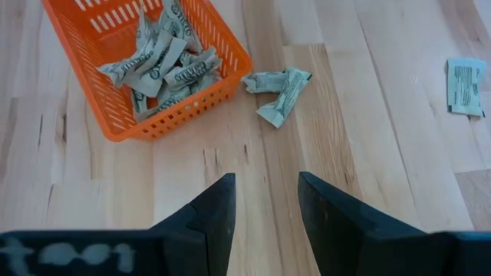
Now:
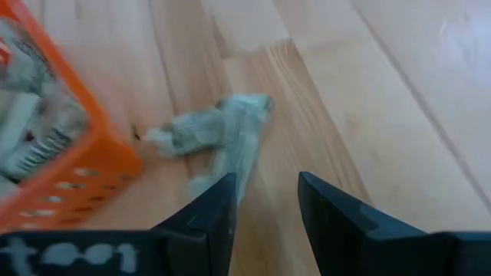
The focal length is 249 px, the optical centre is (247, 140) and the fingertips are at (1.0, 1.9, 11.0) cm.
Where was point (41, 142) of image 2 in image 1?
[194, 67]
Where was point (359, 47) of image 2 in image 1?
[361, 59]
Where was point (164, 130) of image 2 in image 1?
[250, 78]
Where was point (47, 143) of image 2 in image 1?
[196, 69]
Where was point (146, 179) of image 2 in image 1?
[232, 102]
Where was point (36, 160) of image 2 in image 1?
[187, 76]
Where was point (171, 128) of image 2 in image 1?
[255, 77]
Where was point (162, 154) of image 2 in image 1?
[247, 90]
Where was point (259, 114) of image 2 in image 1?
[303, 81]
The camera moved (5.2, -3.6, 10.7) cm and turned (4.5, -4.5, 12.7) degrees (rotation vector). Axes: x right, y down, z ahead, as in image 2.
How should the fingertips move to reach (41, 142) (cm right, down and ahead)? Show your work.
Same point in image 1: (194, 67)
Lens distortion: small
With the camera's turn undone = (194, 67) rotated by (-4.5, 4.5, -12.7) degrees = (203, 99)
Parallax in x = 203 - 41 = 162 px
Pixels from centre = 203 - 247 = -44 px
Depth = (focal length · move right - pixels from centre · move ahead) / parallax = (249 · 5.2 - (-44) · 10.7) / 162 = (1294.8 - (-470.8)) / 162 = 1765.6 / 162 = 10.9 cm
Right of the camera = (x - centre x) · depth / focal length = (41 - 247) · 10.9 / 249 = -9.0 cm
Down from the camera = (y - centre y) · depth / focal length = (142 - 140) · 10.9 / 249 = 0.1 cm
Offset = (right, down, depth) - fingertips = (-9.0, 0.1, 10.9) - (1.0, 1.9, 11.0) = (-10.0, -1.8, -0.1) cm
Would closing now pinch that exact spot? no
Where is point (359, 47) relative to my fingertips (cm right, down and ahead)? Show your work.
Same point in image 1: (361, 59)
Lens distortion: small
With the camera's turn undone = (361, 59) rotated by (-4.5, 4.5, -12.7) degrees = (363, 52)
Parallax in y = 52 - 47 = 5 px, too small to triangulate
Depth by eye ≈ 14.1 cm
Right of the camera = (x - centre x) · depth / focal length = (359 - 247) · 14.1 / 249 = 6.3 cm
Down from the camera = (y - centre y) · depth / focal length = (47 - 140) · 14.1 / 249 = -5.3 cm
Offset = (right, down, depth) - fingertips = (6.3, -5.3, 14.1) - (1.0, 1.9, 11.0) = (5.3, -7.2, 3.1) cm
Would closing now pinch that exact spot? no
